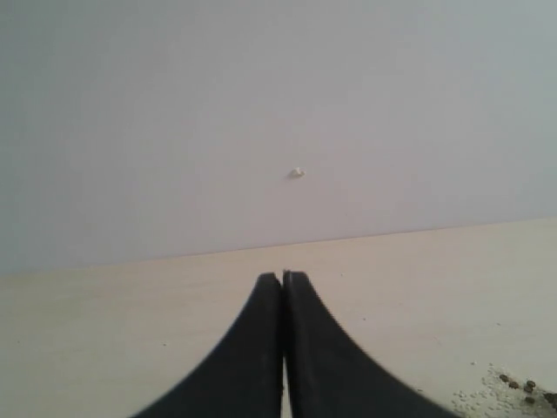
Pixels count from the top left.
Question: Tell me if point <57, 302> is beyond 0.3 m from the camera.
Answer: yes

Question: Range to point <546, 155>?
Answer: 74.2 cm

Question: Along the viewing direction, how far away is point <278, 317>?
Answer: 9.2 cm

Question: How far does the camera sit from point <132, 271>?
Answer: 67.0 cm

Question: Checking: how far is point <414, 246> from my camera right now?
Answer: 70.6 cm

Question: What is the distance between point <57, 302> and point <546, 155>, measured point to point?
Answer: 80.7 cm

